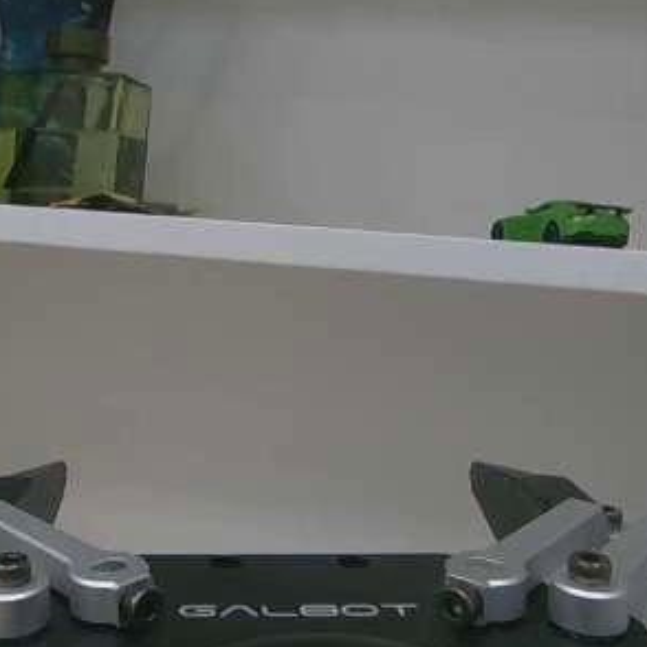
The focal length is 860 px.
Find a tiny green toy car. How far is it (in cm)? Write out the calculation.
Location: (553, 223)
Edges: (501, 217), (628, 226)
Size in pixels = √((628 - 501)² + (226 - 217)²) = 127 px
Real size ≈ 6.4 cm
Distance = focal length · real size / size in pixels = 860 · 6.4 / 127 = 43.3 cm
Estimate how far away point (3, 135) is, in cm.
53.4
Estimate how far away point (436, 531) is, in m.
0.601
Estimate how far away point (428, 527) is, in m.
0.602
